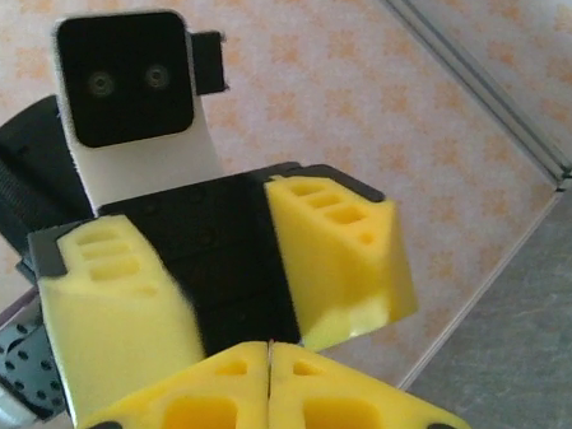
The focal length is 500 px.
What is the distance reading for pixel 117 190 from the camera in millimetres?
174

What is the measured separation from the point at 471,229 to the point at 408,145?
17.9 cm

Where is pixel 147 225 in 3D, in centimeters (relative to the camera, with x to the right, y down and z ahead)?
(-4.7, 0.4, 16.8)

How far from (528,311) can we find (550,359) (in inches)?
3.70

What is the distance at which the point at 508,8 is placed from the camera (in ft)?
2.168

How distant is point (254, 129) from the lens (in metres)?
0.774

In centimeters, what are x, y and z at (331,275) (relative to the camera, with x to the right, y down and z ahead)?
(1.2, 1.6, 13.5)

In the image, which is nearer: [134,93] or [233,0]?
[134,93]

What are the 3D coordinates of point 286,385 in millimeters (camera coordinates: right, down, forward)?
(0, 25, 76)

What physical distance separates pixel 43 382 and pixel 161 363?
0.203 meters

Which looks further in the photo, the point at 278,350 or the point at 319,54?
the point at 319,54

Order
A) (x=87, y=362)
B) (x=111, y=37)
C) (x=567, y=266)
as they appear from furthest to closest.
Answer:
(x=567, y=266)
(x=111, y=37)
(x=87, y=362)

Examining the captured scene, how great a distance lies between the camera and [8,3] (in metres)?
0.696

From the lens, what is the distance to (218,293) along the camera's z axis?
0.584 ft

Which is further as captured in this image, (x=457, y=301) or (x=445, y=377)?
(x=457, y=301)

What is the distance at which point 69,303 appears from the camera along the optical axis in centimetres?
10.6

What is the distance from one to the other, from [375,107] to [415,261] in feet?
0.861

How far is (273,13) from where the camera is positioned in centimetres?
76.9

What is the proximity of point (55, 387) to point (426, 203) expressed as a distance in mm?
675

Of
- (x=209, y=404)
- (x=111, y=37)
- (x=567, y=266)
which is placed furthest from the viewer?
(x=567, y=266)

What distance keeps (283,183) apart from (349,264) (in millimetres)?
52

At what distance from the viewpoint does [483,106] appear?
0.833 m

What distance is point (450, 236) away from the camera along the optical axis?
2.758 ft
